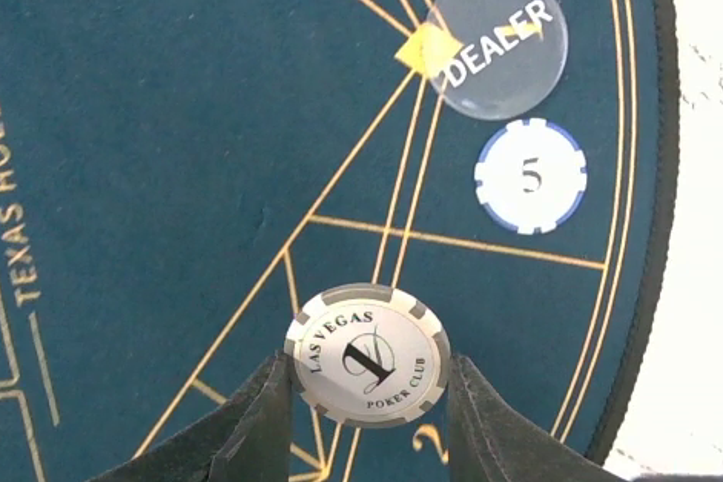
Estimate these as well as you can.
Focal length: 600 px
Can you estimate how wide the chip @ <366, 346> actually is in centimeters? Roughly is fine.
The span of the chip @ <366, 346> from edge to edge is 4 centimetres.
what depth is the chip @ <366, 346> at
Answer in centimeters. Roughly is fine.
The range from the camera to the chip @ <366, 346> is 14 centimetres.
